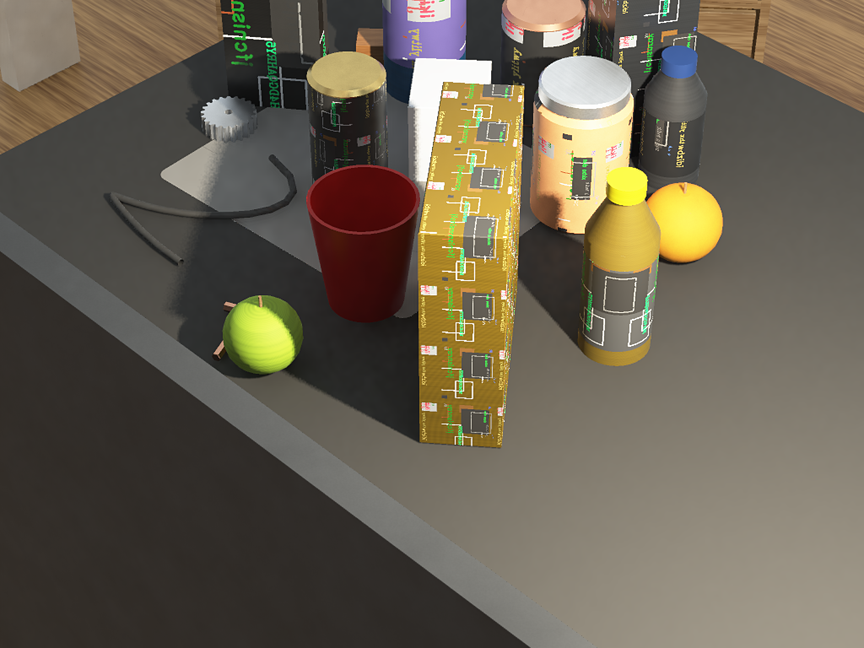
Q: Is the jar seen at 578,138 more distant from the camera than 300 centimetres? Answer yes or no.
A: no
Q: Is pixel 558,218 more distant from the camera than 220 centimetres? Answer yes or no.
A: no
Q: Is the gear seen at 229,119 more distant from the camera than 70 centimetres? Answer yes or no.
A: yes
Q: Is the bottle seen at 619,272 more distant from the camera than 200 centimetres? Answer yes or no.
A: no
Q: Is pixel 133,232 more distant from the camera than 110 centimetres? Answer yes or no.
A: yes
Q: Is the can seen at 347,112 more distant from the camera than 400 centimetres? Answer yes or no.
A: no
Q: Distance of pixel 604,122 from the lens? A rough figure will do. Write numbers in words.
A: one hundred fifty-five centimetres
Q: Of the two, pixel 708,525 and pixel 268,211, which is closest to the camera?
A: pixel 708,525
